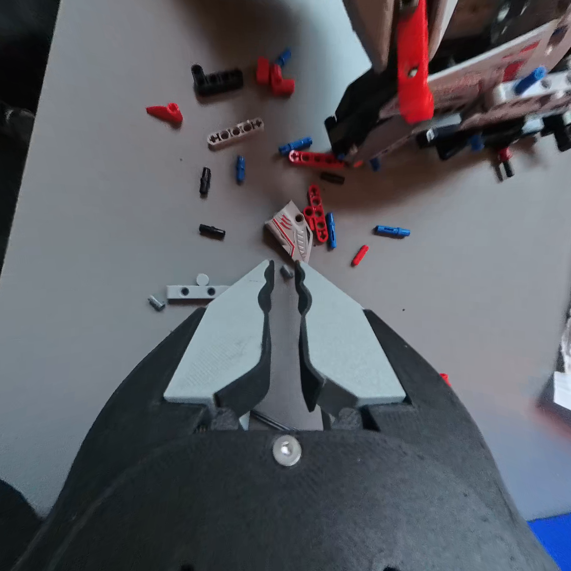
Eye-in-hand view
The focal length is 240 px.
From where the picture was taken, the small grey pin at (286, 271) is about 16 cm away.
From where the picture was taken, point (467, 270) is about 18 cm away.
From where the picture was taken, point (537, 326) is about 18 cm away.
From where the picture was taken, point (116, 219) is about 15 cm away.
From where the picture was taken, point (193, 188) is about 16 cm away.
From where the picture was taken, point (294, 229) is about 15 cm away.
Taking depth into account, point (116, 219) and the small grey pin at (286, 271) are 11 cm apart.
The difference in camera distance, point (26, 241) minus point (154, 410), is 9 cm.
